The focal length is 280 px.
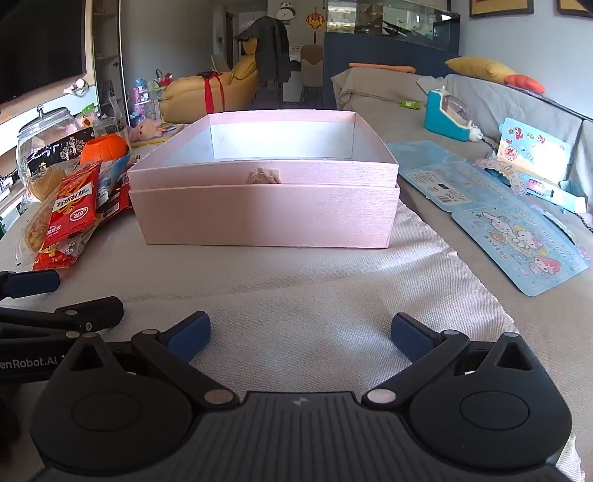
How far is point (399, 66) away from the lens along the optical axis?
1413mm

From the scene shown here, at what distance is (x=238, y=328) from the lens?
14.8cm

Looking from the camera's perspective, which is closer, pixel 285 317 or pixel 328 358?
pixel 328 358

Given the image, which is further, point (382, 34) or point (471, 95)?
point (382, 34)

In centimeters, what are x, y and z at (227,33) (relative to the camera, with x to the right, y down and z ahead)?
(-154.2, -452.0, 429.0)

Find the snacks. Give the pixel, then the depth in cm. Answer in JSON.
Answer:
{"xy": [70, 211], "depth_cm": 19.2}

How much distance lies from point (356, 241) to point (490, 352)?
140 millimetres

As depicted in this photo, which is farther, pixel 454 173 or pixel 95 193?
pixel 454 173

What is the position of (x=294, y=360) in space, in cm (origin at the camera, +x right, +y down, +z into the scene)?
(-0.3, 5.6, 13.3)

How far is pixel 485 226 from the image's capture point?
0.379 metres

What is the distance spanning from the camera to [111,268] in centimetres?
18.3

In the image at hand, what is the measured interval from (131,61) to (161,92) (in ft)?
2.274

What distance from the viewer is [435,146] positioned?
2.332 ft

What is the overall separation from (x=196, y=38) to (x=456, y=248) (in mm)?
5060

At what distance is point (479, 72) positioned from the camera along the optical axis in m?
0.949

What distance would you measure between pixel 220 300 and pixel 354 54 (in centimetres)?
187.4

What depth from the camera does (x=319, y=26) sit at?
12.333 feet

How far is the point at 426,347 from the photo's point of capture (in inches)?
3.75
